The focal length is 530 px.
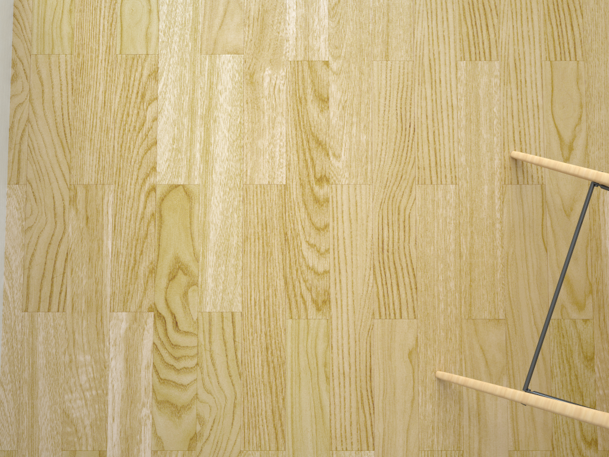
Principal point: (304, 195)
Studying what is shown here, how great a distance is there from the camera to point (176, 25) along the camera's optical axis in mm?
945

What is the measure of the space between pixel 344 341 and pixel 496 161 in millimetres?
414

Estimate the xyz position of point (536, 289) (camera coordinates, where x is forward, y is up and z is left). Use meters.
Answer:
(0.92, -0.16, -0.40)

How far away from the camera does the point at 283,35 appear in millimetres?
943

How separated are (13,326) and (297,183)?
1.81ft

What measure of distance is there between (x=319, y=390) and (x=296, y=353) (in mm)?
73

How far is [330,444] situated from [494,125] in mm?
623

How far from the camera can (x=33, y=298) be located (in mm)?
914

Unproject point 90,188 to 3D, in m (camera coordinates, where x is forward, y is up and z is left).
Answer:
(0.93, 0.01, 0.38)

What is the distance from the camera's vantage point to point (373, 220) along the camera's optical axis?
0.92 metres

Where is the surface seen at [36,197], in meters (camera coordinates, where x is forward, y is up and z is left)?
(0.93, 0.00, 0.47)

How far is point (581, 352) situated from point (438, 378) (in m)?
0.25

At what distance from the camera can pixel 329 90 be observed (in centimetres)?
94

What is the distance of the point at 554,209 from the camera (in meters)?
0.92

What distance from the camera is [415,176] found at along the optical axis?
93cm

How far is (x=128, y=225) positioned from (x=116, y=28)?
1.16 feet

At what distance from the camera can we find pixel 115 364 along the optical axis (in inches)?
35.7

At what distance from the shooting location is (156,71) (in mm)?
940
